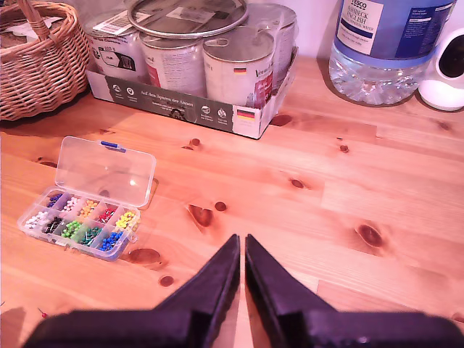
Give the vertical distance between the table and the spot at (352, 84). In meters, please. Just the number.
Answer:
0.028
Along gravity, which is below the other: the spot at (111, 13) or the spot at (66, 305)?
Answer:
spot at (66, 305)
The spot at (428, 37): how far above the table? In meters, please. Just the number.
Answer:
0.120
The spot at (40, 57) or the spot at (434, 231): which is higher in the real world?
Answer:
spot at (40, 57)
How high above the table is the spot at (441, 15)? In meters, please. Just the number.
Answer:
0.149
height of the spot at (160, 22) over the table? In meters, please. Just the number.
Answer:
0.121
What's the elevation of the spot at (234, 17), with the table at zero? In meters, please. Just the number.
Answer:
0.122
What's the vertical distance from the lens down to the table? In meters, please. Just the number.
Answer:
0.319
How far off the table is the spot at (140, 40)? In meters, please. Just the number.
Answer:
0.116
